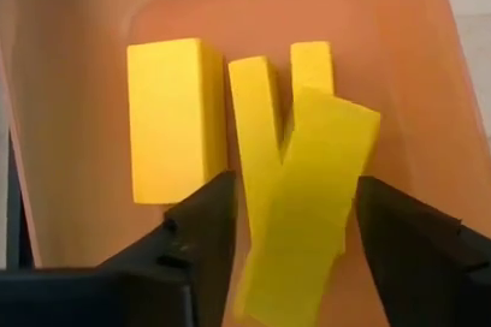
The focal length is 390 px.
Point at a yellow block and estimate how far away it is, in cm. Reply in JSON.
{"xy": [175, 66], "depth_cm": 14.0}
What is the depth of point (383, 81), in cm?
16.1
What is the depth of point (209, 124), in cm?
14.1
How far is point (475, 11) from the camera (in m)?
0.16
